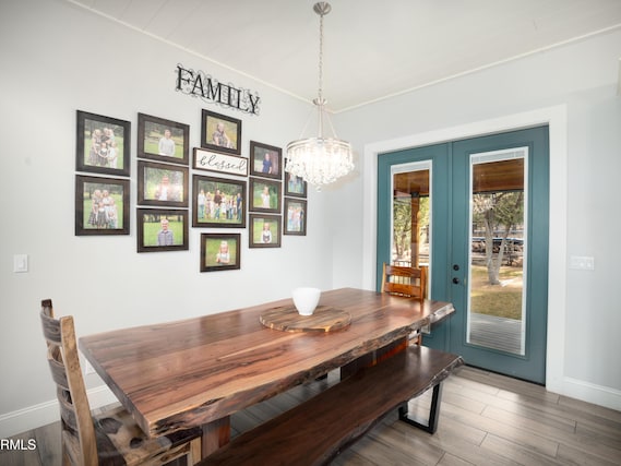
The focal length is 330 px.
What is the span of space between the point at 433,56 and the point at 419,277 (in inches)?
75.8

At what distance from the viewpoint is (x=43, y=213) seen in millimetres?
2134

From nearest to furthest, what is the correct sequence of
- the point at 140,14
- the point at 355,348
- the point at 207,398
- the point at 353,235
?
the point at 207,398 < the point at 355,348 < the point at 140,14 < the point at 353,235

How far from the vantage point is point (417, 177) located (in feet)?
11.7

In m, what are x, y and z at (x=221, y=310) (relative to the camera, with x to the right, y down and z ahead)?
(-0.85, 0.73, 3.08)

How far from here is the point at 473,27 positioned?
2.46 meters

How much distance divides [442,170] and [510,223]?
0.81 meters

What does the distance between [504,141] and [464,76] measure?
744 millimetres

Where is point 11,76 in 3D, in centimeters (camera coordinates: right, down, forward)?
(-189, -98, 203)

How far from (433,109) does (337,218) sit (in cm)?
165

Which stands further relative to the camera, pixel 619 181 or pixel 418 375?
pixel 619 181

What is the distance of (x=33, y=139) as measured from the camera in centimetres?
210

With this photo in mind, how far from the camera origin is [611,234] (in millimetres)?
2468

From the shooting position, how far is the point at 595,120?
2.53 metres

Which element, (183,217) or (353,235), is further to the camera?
(353,235)

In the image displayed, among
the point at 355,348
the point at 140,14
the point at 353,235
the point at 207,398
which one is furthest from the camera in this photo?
the point at 353,235

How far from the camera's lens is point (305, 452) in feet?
4.31

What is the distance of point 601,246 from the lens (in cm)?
251

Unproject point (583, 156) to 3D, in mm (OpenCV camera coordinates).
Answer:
(2132, -598, 2582)

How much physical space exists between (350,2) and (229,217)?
1.97 m

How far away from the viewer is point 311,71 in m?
3.16

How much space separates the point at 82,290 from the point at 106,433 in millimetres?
1294
